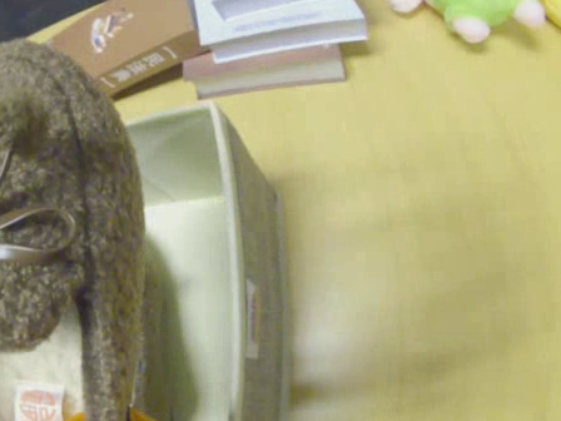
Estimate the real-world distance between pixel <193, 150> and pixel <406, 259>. 20.6 cm
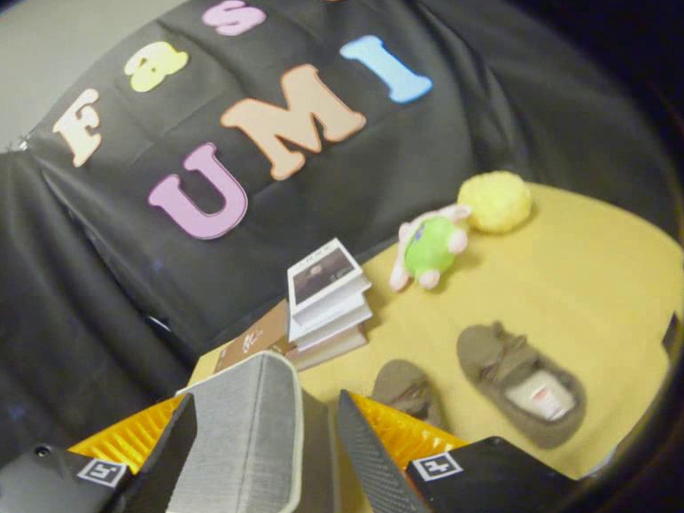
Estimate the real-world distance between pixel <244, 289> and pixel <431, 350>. 75.0 cm
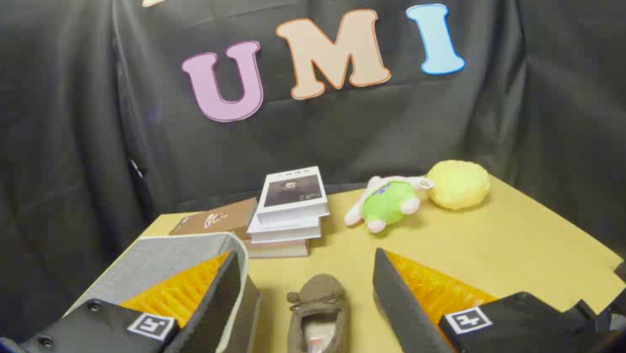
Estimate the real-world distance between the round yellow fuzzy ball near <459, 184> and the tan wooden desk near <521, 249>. 24.8 cm
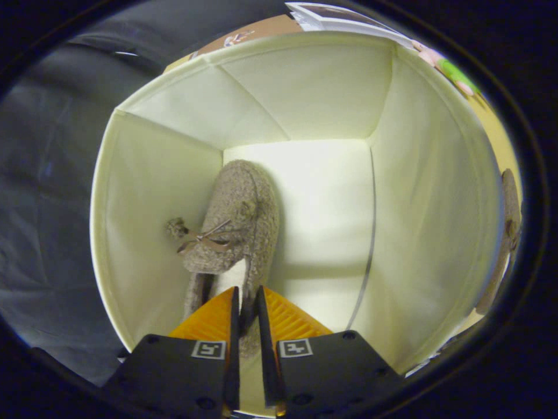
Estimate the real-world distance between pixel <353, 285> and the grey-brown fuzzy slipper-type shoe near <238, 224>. 15.3 cm
